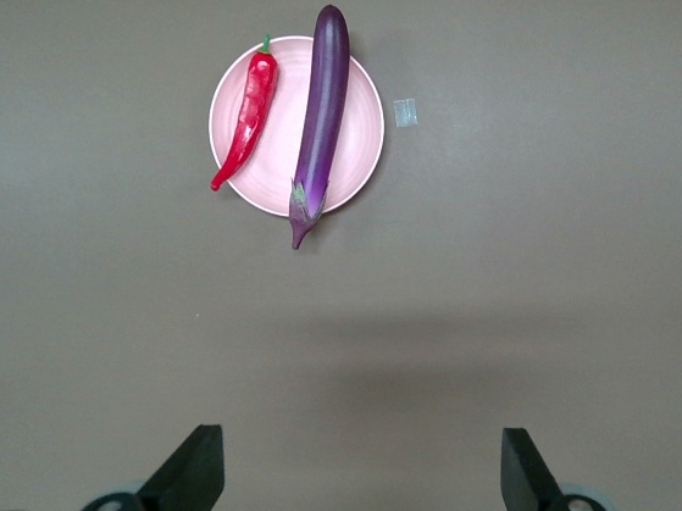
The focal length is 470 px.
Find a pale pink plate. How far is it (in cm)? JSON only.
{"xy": [287, 144], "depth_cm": 54.8}
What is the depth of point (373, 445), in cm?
58.4
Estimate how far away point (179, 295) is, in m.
0.579
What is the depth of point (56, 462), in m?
0.614
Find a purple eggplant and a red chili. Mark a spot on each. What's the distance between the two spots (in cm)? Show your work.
Purple eggplant: at (322, 118), depth ≈ 49.2 cm
Red chili: at (247, 118), depth ≈ 52.6 cm
Offset across the image ≈ 9.0 cm
Depth offset = 52.6 − 49.2 = 3.4 cm
Distance = √(offset across the image² + depth offset²) = √(9.0² + 3.4²) = 9.6 cm
